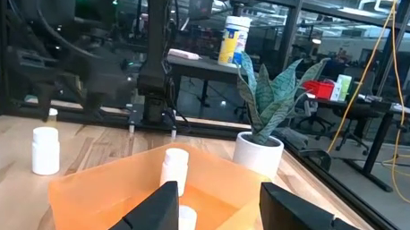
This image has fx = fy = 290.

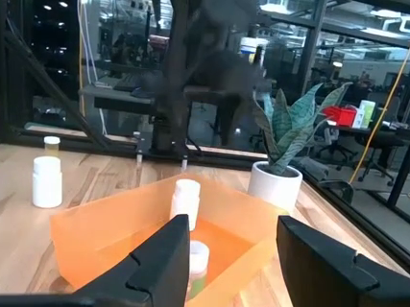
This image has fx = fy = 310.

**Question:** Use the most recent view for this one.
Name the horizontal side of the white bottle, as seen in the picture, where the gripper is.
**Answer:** right

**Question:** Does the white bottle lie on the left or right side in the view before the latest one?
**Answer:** left

